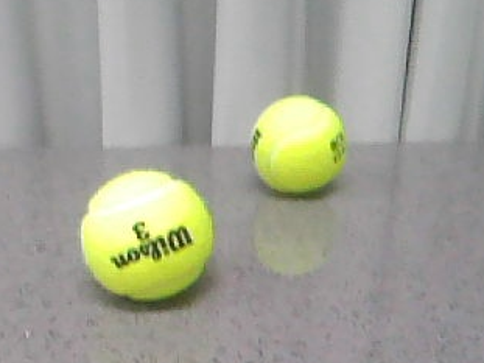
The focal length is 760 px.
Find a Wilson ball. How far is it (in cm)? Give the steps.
Location: (148, 237)
Edge pixels: (80, 236), (213, 236)
Span in pixels = 213 − 80 = 133 px
True span ≈ 6.9 cm
Depth = focal length × true span / span in pixels = 760 × 6.9 / 133 = 39.4 cm
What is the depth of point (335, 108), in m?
0.664
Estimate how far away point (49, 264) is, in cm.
45.6
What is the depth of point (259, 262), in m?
0.452
